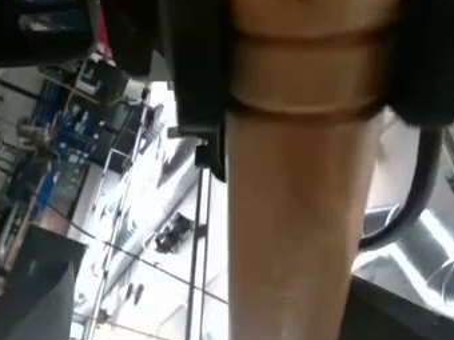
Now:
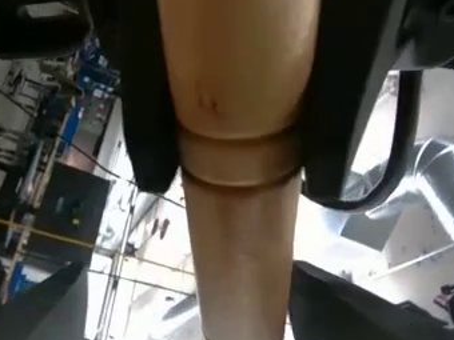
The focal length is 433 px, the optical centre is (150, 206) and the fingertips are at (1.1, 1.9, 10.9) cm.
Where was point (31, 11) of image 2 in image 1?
[33, 23]
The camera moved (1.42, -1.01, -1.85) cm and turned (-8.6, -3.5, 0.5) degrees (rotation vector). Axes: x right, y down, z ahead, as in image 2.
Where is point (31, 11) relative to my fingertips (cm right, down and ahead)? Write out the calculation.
In image 1: (33, 23)
Lens distortion: small
Corrected for the turn = (33, 23) rotated by (8.6, 3.5, -0.5) degrees = (51, -55)
Disparity in y = -55 - 11 = -66 px
Pixels from centre = -55 - 206 = -261 px
Depth = (focal length × move down - pixels from centre × move ahead) / disparity = (433 × (-1.01) - (-261) × (-1.85)) / (-66) = (-437.33 - 482.85) / (-66) = -920.18 / (-66) = 13.9 cm
Right of the camera = (x - centre x) × depth / focal length = (31 - 150) × 13.9 / 433 = -3.8 cm
Down from the camera = (y - centre y) × depth / focal length = (11 - 206) × 13.9 / 433 = -6.3 cm
Offset = (right, down, depth) - fingertips = (-3.8, -6.3, 13.9) - (1.1, 1.9, 10.9) = (-4.9, -8.2, 3.0) cm
Between the fingers? no
